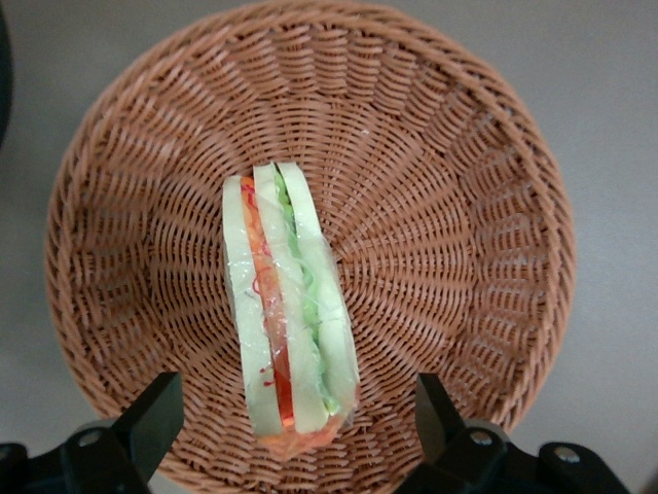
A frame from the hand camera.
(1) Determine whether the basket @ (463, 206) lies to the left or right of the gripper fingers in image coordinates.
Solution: Right.
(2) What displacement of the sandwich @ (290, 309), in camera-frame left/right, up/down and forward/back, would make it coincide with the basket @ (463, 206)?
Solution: Right 103 mm, up 55 mm and forward 79 mm.
